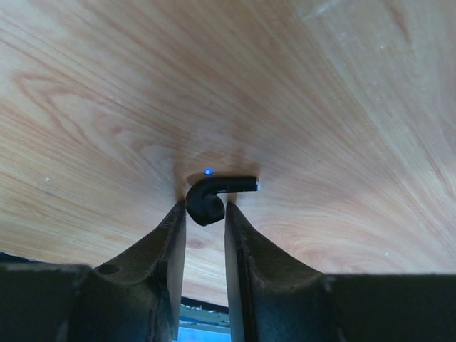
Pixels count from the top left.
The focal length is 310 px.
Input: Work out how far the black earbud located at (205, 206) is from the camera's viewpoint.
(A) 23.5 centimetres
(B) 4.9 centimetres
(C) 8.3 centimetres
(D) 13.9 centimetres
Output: (D) 13.9 centimetres
